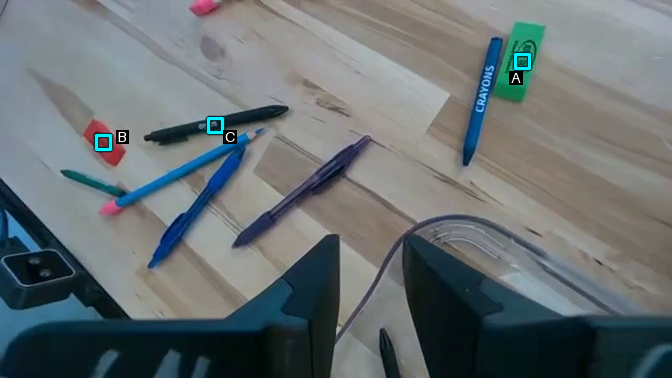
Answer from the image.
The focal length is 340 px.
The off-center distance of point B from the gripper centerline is 25.1 cm to the left.
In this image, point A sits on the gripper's right.
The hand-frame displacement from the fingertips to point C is 12.0 cm to the left, 0.5 cm up and 19.7 cm forward.
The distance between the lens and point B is 33.9 cm.
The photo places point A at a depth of 22.2 cm.
